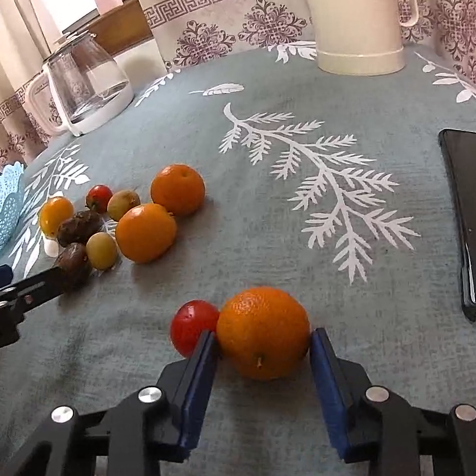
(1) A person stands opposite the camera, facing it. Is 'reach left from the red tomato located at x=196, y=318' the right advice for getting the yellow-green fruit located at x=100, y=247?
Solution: no
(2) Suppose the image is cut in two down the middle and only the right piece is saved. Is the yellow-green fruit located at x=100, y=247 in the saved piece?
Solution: no
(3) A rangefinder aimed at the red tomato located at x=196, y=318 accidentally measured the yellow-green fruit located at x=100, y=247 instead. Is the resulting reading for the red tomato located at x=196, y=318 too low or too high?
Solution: too high
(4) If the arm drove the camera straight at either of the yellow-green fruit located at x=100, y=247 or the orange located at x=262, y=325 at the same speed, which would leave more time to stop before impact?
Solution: the yellow-green fruit
